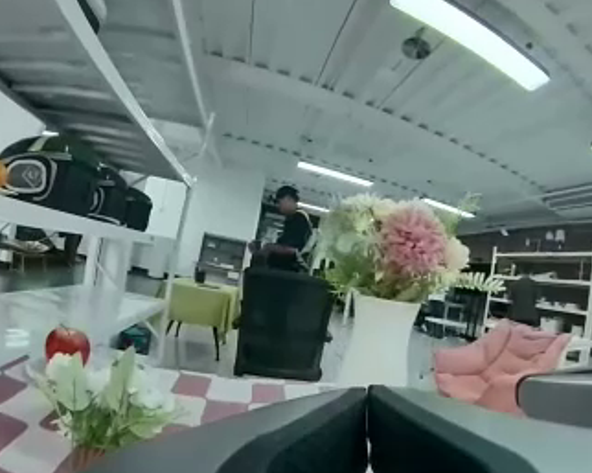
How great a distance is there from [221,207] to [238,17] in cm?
361.4

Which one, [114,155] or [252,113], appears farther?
[252,113]

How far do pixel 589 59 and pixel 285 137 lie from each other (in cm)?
379.1

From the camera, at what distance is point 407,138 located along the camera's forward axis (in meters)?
2.992

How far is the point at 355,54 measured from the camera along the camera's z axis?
218.9 centimetres

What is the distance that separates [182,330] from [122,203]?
233.5cm

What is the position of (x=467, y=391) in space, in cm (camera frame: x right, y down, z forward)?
(97.6, 92.5, 127.7)

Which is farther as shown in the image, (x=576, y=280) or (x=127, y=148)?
(x=576, y=280)

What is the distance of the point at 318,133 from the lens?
12.499ft

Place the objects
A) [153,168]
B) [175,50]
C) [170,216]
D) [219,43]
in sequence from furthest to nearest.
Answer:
1. [170,216]
2. [219,43]
3. [153,168]
4. [175,50]

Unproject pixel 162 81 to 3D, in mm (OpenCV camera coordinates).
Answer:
(-775, -855, 1456)

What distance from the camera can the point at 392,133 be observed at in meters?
2.962

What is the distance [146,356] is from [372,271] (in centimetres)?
210.5

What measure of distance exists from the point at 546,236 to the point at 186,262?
6.416 meters

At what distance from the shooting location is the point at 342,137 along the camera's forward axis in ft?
12.288

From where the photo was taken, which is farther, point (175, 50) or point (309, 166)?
point (309, 166)

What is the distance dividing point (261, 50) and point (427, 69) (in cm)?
153.4

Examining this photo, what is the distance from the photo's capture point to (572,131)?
1894 mm

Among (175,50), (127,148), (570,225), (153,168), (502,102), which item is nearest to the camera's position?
(175,50)

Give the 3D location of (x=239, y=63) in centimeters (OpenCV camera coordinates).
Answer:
(-63.0, -174.6, 266.2)

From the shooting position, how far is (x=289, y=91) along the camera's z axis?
109.21 inches

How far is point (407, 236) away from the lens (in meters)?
0.230

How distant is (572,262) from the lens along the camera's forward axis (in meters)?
2.947
